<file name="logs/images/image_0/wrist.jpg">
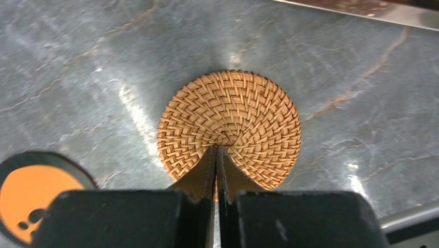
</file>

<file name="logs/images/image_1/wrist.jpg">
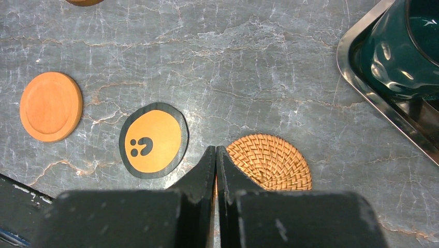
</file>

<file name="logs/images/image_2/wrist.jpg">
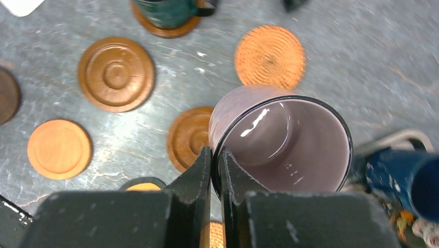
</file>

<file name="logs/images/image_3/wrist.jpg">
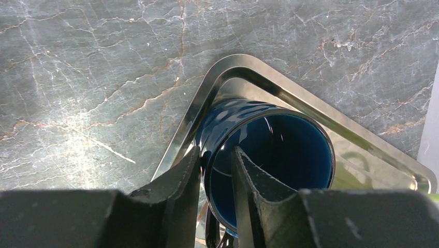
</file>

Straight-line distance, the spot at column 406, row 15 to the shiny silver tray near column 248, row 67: 0.189 m.
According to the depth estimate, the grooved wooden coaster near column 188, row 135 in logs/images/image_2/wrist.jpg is 0.334 m from the camera.
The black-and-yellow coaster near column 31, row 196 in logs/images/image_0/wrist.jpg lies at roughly 0.162 m from the camera.
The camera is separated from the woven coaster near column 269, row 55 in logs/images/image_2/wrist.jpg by 0.337 m.
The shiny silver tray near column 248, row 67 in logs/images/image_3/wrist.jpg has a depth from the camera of 0.201 m.
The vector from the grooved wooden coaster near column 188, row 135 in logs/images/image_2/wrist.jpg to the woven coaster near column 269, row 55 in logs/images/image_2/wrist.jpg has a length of 0.171 m.
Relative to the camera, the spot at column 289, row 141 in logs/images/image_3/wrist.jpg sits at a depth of 0.184 m.
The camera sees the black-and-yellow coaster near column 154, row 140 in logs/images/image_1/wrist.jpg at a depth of 0.257 m.
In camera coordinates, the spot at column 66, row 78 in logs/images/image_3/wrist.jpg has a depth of 0.179 m.
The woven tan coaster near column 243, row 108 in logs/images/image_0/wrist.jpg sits 0.144 m from the camera.
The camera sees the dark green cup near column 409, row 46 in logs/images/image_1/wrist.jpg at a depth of 0.144 m.
